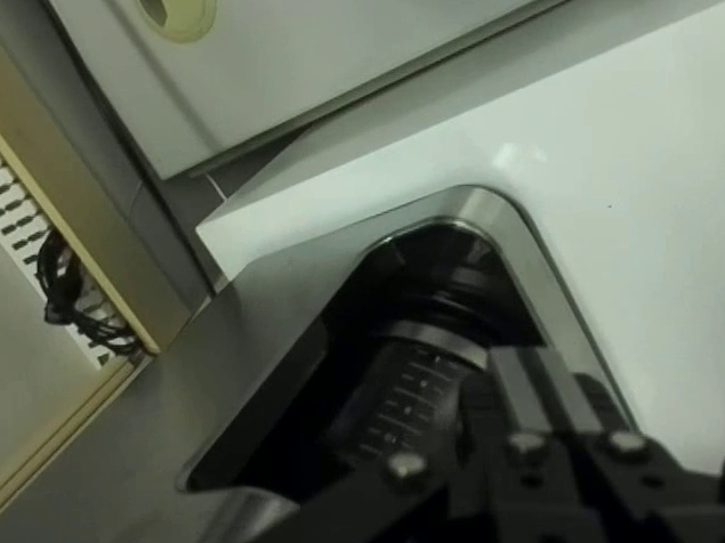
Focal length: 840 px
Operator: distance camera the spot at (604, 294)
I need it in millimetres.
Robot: 469 mm
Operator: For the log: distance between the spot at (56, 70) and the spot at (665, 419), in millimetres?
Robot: 556 mm
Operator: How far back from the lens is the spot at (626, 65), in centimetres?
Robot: 40.4 cm
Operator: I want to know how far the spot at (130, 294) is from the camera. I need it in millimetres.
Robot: 608 mm
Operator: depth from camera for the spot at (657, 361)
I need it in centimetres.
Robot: 47.3 cm
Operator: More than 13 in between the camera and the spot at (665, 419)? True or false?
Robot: True
